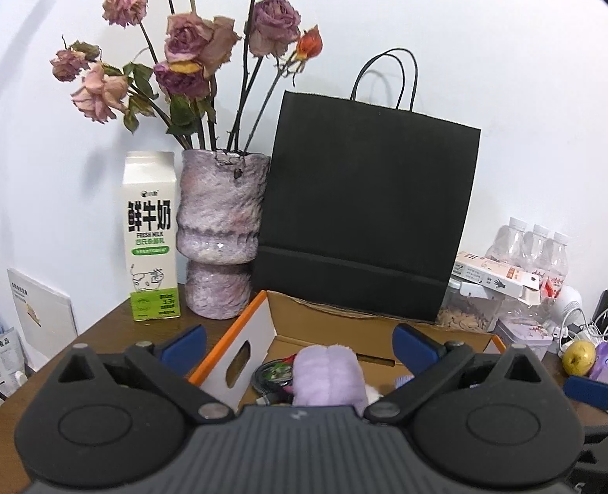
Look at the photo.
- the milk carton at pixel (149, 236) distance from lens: 13.3 inches
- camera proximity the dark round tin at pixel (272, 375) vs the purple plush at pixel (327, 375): the purple plush
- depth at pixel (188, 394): 2.5 inches
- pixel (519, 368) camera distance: 2.9 inches
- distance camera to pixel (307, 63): 15.8 inches
